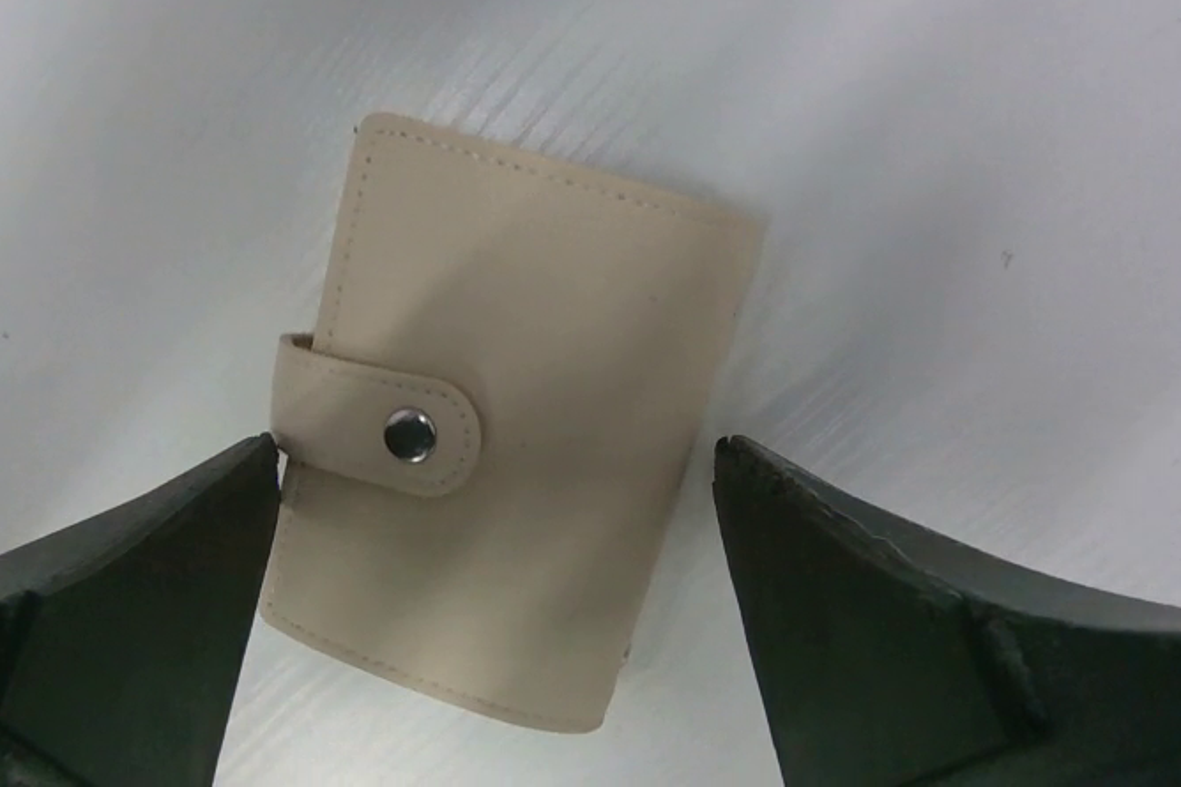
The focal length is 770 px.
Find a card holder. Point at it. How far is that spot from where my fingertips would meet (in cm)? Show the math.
Where the fingertips would meet: pixel (493, 451), depth ≈ 15.0 cm
Card holder: pixel (492, 384), depth ≈ 13.6 cm
Ahead = object depth - fingertip depth = 13.6 - 15.0 = -1.4 cm
Right of the fingertips ≈ 0.0 cm
Down from the fingertips ≈ -1.3 cm
Distance = √(ahead² + right² + down²) = √((-1.4)² + 0.0² + (-1.3)²) = 1.9 cm
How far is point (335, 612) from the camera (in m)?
0.147
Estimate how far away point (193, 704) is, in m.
0.108
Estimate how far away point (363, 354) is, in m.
0.139
